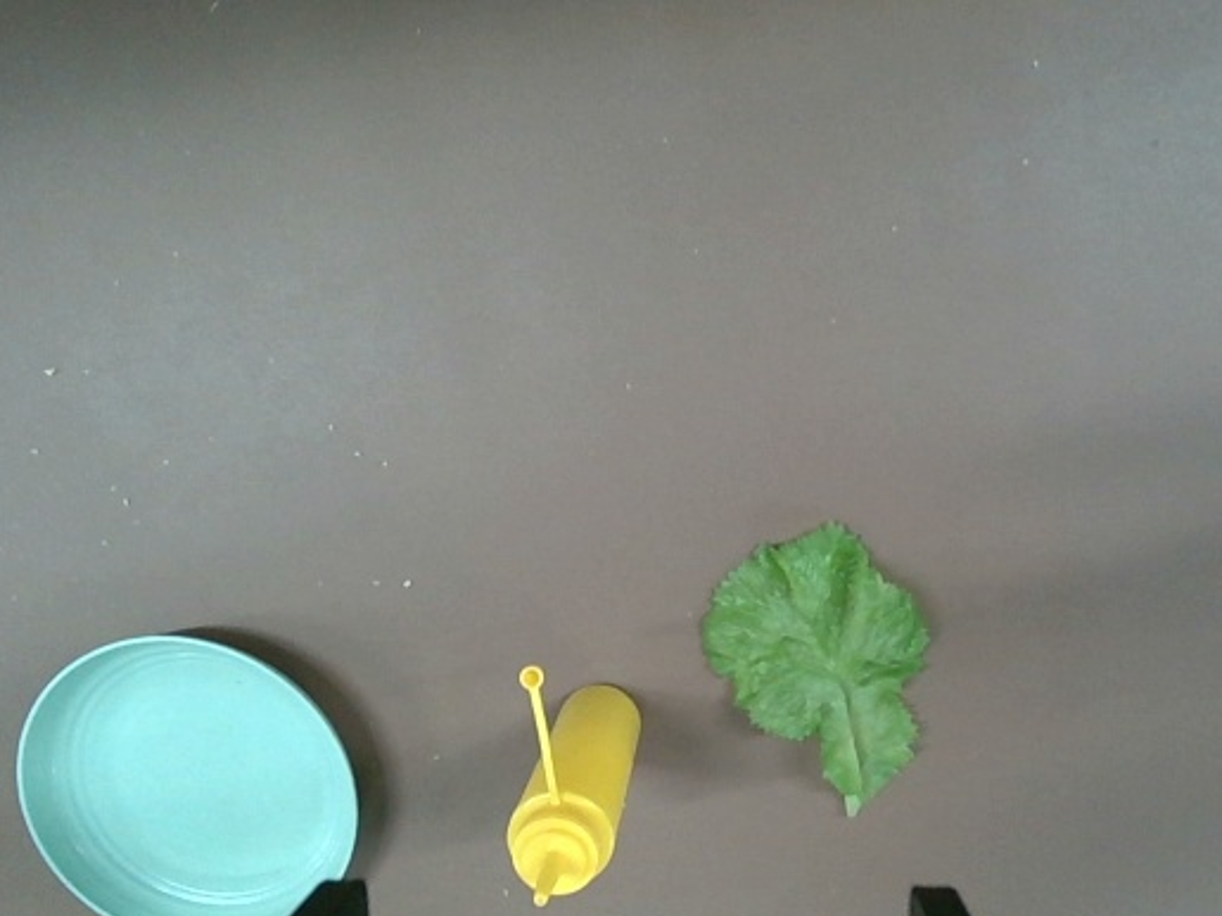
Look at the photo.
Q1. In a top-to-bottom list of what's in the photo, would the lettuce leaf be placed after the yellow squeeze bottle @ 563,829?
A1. No.

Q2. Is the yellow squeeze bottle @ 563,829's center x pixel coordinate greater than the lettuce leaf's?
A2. No.

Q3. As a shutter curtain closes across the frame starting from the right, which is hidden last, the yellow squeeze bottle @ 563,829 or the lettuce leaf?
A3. The yellow squeeze bottle.

